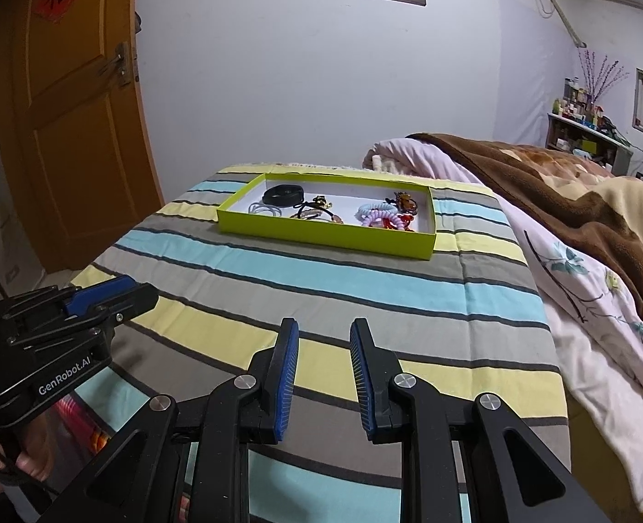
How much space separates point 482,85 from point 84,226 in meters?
2.40

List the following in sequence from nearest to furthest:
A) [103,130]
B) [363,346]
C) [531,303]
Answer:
[363,346], [531,303], [103,130]

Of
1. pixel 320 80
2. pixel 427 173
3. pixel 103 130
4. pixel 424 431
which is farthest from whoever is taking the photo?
pixel 320 80

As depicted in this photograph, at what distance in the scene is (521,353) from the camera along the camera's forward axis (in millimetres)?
191

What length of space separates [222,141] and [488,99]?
1.65 meters

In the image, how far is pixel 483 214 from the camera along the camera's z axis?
38.5 cm

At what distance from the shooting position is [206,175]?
1352 mm

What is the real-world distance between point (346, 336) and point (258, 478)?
0.13 m

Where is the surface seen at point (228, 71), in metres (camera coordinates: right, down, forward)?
(-0.443, -0.900, 1.066)

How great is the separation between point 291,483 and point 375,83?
1554 mm

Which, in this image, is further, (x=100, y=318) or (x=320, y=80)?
(x=320, y=80)

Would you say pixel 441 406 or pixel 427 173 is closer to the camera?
pixel 441 406

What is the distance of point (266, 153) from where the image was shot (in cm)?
135.4

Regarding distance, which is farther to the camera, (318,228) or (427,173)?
(427,173)

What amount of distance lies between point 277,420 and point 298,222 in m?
0.27

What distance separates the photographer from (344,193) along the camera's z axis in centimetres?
44.4

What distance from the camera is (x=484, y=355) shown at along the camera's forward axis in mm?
197

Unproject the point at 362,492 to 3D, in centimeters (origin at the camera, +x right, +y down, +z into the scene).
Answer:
(2.4, 13.8, 12.5)

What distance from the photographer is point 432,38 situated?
1.10m

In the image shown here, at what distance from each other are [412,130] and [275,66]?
829 millimetres

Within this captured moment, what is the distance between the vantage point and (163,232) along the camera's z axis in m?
0.38

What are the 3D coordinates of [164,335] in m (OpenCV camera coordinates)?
(-0.146, 0.069, 0.228)

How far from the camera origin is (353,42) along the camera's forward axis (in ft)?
3.55
